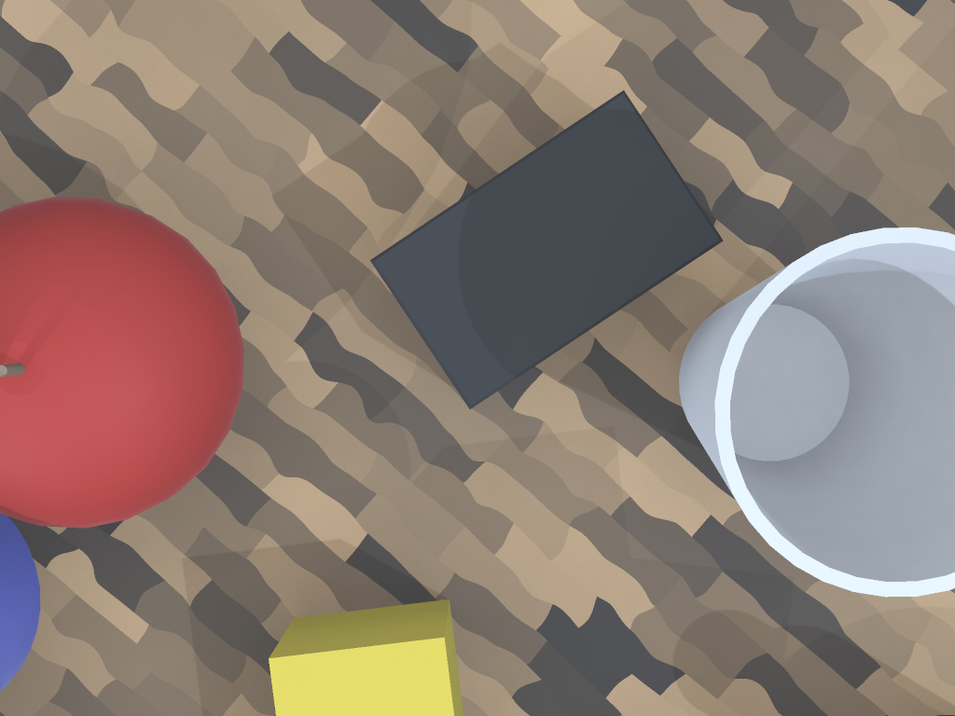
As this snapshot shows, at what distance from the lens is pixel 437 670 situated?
12.29 inches

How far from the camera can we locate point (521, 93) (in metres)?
0.349

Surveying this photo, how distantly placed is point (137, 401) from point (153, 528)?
0.084 metres

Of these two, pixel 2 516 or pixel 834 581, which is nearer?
pixel 834 581

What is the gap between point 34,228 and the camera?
0.286m

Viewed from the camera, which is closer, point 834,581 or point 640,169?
point 834,581

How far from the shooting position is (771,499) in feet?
0.961

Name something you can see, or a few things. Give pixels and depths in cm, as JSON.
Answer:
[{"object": "cup", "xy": [840, 409], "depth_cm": 34.7}]

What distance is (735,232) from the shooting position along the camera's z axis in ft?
1.148

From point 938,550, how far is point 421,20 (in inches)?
7.90

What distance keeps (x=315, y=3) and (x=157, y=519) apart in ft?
0.510

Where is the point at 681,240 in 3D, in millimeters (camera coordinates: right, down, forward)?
(51, -30, 307)

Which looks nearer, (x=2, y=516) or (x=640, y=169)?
(x=640, y=169)

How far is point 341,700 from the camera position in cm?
31.3

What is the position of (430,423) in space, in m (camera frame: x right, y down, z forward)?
(-0.014, 0.019, 0.352)

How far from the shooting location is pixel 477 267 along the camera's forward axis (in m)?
0.307

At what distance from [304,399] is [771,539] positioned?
158mm

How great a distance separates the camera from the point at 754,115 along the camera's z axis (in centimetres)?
34.9
